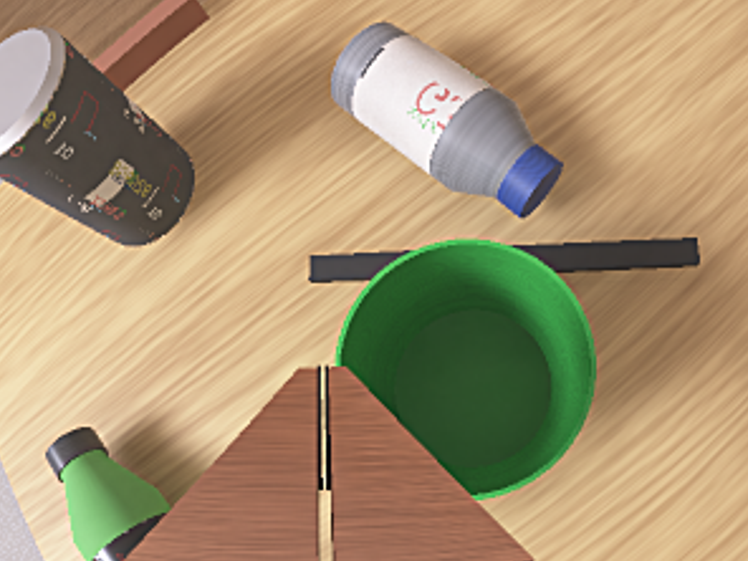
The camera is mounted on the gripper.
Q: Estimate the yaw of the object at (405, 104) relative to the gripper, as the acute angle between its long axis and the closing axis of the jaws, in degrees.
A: About 47°
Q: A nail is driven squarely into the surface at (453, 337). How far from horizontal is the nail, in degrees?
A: About 90°
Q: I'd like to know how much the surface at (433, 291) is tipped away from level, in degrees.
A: About 88°
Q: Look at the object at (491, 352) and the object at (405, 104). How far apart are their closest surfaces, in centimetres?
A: About 3.5 centimetres
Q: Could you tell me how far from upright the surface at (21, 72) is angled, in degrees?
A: About 90°
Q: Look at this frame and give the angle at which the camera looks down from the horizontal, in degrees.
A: About 71°
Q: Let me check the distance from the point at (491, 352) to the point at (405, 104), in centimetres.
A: About 11.1 centimetres
